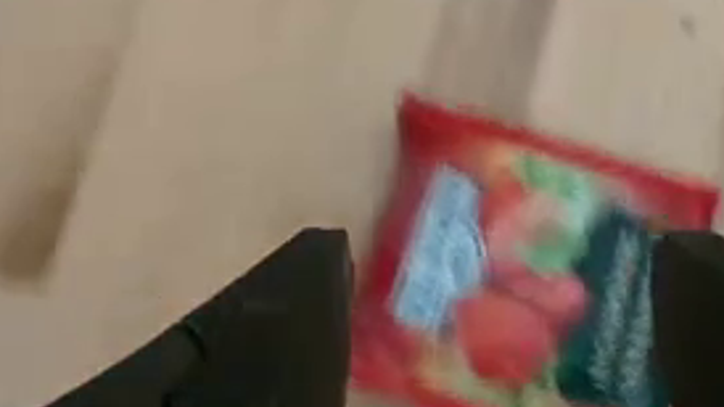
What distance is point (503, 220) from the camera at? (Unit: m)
0.186 m

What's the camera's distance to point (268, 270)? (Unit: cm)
9.0 cm

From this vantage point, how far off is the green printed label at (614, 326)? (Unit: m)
0.184 m

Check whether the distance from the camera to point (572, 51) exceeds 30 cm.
no

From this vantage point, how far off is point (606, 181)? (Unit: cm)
18.8 cm

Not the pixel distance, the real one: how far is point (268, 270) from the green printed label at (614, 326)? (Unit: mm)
115 mm

